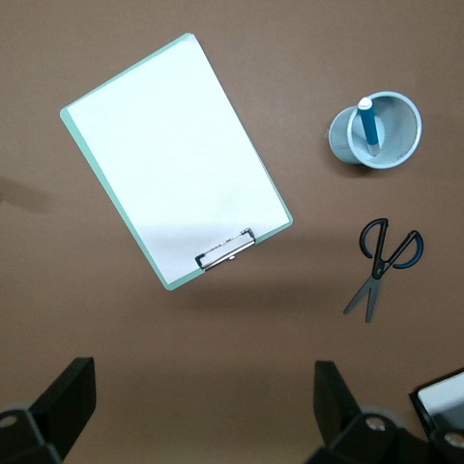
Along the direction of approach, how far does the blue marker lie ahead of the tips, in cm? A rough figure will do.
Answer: 28
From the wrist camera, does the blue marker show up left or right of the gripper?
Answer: right
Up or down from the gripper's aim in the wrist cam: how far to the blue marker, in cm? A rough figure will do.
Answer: 17 up
